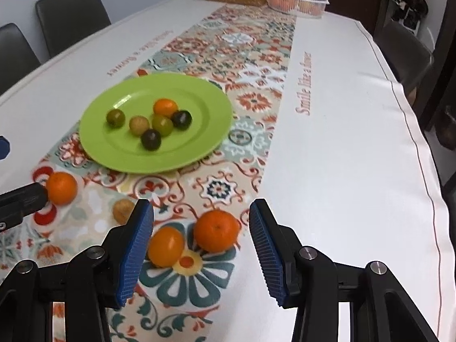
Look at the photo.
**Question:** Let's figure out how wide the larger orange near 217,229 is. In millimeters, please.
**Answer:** 39 mm

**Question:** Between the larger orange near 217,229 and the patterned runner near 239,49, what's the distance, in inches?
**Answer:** 18 in

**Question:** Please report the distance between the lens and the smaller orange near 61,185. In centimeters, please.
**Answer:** 24 cm

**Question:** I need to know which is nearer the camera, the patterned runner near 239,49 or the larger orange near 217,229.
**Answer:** The larger orange

